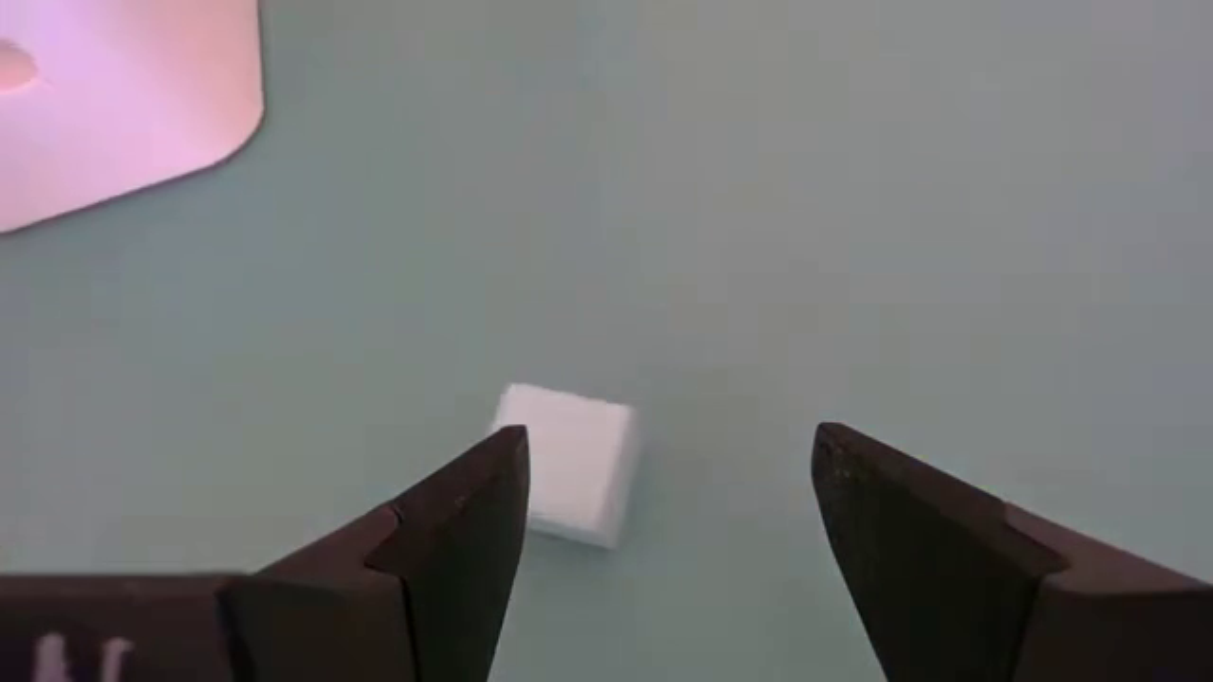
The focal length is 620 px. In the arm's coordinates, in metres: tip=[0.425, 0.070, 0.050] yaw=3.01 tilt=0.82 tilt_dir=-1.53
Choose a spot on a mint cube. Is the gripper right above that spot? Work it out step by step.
Mint cube: pixel (565, 465)
Spot straight below the gripper: (688, 506)
Gap right in the picture ≈ -0.026 m
Gap up in the picture ≈ 0.005 m
Picture right, in the arm's axes = (cos(yaw), sin(yaw)) = (cos(3.01), sin(3.01)) = (-0.991, 0.131)
Picture up, in the arm's axes = (-sin(yaw), cos(yaw)) = (-0.131, -0.991)
Move = gap right × picture right + gap up × picture up = -0.026 × (-0.991, 0.131) + 0.005 × (-0.131, -0.991) = (0.025, -0.008) m
Goal = tip + move = (0.425, 0.070) + (0.025, -0.008) = (0.450, 0.062) m
Length of the move = √(0.025² + (-0.008)²) = 0.026 m
Lined up (within 0.02 m)? 0.026 ≥ 0.02, so no
